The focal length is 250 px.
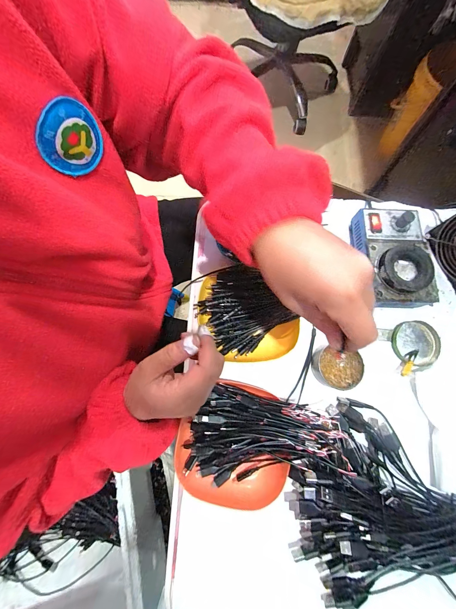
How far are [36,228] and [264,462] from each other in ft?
1.124

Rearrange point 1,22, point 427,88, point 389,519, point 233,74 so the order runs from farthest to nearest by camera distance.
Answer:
point 427,88
point 389,519
point 233,74
point 1,22

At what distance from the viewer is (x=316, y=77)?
46.11 inches

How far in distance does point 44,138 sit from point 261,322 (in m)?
0.288

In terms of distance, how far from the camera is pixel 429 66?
2.884ft

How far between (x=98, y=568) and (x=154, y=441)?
0.585 meters

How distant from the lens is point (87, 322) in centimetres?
23.9

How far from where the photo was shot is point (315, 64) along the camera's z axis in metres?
1.140

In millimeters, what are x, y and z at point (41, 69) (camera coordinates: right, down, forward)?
(-119, -149, 159)

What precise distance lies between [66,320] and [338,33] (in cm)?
158.9

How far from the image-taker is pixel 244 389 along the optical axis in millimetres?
333

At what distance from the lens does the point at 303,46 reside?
3.593 feet

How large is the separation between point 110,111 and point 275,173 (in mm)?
162

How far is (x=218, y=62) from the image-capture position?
216 mm

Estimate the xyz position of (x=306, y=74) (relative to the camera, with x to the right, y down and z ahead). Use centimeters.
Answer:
(36.2, -106.1, 115.9)

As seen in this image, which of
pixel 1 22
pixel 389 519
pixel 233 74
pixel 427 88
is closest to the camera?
pixel 1 22

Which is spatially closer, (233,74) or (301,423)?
(233,74)

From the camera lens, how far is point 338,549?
294mm

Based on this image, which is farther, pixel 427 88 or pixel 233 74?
pixel 427 88

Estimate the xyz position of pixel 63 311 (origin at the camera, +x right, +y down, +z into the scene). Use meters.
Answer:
(-0.141, 0.006, 0.216)

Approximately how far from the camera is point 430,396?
1.195ft

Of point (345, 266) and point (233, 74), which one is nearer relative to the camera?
point (345, 266)

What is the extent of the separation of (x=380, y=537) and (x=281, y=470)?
5.07 inches
